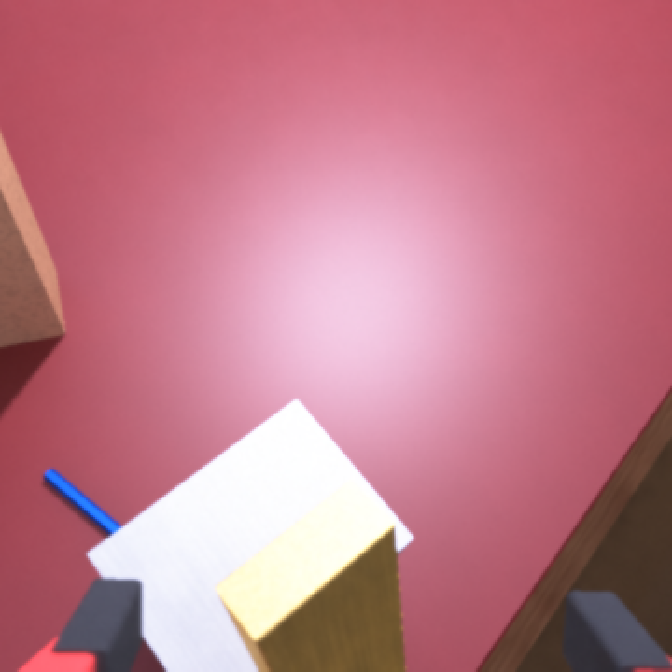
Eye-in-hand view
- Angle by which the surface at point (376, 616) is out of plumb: 17°
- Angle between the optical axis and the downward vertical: 27°
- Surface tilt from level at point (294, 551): 17°
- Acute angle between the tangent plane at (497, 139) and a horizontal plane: 0°
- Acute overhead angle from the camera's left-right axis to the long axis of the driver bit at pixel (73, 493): 37°
